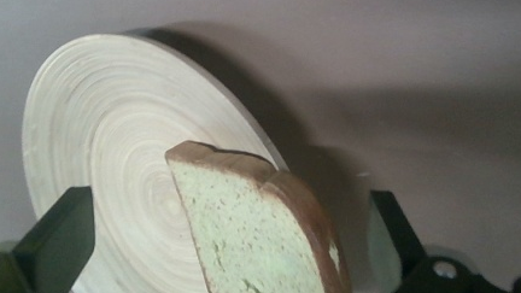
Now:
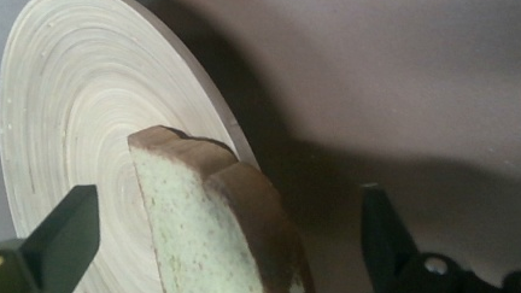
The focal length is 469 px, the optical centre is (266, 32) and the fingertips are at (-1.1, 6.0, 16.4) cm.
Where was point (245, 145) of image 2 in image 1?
[279, 157]
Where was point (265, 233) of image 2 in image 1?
[310, 217]
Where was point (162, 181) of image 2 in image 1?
[208, 186]
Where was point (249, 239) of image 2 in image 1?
[300, 223]
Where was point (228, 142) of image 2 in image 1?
[265, 155]
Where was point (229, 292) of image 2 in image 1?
[279, 260]
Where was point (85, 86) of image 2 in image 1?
[111, 111]
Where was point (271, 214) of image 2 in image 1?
[312, 204]
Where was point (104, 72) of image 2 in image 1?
[132, 100]
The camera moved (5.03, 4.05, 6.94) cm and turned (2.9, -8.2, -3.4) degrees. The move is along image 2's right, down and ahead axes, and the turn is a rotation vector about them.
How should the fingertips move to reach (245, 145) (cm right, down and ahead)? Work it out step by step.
In image 1: (279, 157)
Lens distortion: small
With the camera's turn undone = (279, 157) rotated by (-2.9, 8.2, 3.4) degrees = (339, 187)
Shift in x = 339 - 245 = 94 px
Pixels from centre = 339 - 266 = 73 px
Depth = (focal length × move right - pixels from centre × move ahead) / shift = (469 × 5.03 - 73 × 6.94) / 94 = (2359.07 - 506.62) / 94 = 1852.45 / 94 = 19.7 cm
Right of the camera = (x - centre x) × depth / focal length = (245 - 266) × 19.7 / 469 = -0.9 cm
Down from the camera = (y - centre y) × depth / focal length = (145 - 32) × 19.7 / 469 = 4.7 cm
From the fingertips = (right, down, depth) - fingertips = (-0.9, 4.7, 19.7) - (-1.1, 6.0, 16.4) = (0.2, -1.3, 3.3) cm
Between the fingers? no
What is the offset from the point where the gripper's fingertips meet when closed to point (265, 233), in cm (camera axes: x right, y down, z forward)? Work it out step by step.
In image 1: (310, 217)
Lens distortion: small
With the camera's turn undone = (310, 217) rotated by (-2.9, 8.2, 3.4) degrees = (368, 254)
Shift in x = 368 - 265 = 103 px
Pixels from centre = 368 - 266 = 102 px
Depth = (focal length × move right - pixels from centre × move ahead) / shift = (469 × 5.03 - 102 × 6.94) / 103 = (2359.07 - 707.88) / 103 = 1651.19 / 103 = 16.0 cm
Right of the camera = (x - centre x) × depth / focal length = (265 - 266) × 16.0 / 469 = 0.0 cm
Down from the camera = (y - centre y) × depth / focal length = (233 - 32) × 16.0 / 469 = 6.9 cm
From the fingertips = (right, down, depth) - fingertips = (0.0, 6.9, 16.0) - (-1.1, 6.0, 16.4) = (1.1, 0.9, -0.4) cm
Between the fingers? yes
